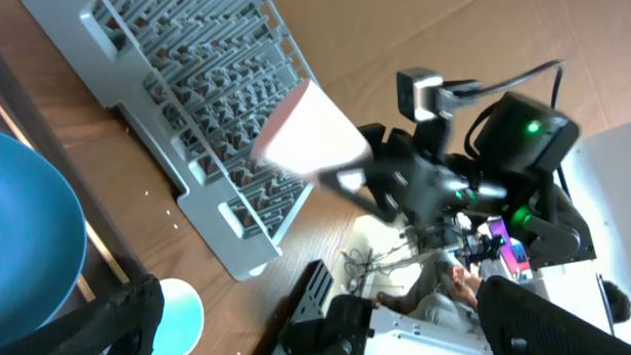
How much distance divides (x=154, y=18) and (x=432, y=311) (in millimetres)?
1742

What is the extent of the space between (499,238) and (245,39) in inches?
88.44

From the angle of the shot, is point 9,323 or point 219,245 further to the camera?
point 219,245

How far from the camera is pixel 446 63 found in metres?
0.825

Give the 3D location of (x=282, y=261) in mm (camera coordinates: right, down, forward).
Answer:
(-63, 161, 642)

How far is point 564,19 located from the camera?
2.340ft

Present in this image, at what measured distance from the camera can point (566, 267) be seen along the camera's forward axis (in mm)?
332

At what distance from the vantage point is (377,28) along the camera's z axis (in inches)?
33.33

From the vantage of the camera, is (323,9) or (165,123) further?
(323,9)

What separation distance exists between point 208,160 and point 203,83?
0.209m

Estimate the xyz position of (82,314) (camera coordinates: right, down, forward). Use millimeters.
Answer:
(-49, 29, 70)

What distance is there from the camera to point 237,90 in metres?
0.677

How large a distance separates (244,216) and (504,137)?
0.339 meters

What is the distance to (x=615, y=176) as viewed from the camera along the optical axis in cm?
292.2

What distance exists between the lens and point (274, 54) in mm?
823

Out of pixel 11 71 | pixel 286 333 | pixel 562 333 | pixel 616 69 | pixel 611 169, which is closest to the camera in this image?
pixel 562 333

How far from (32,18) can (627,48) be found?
106.3 cm

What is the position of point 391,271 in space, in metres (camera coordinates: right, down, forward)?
(0.676, 0.840, 2.957)

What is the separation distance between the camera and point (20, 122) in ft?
1.159

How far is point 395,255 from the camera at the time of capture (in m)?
3.270

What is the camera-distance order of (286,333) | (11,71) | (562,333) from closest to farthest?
(562,333)
(11,71)
(286,333)

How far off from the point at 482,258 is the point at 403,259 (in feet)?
2.965
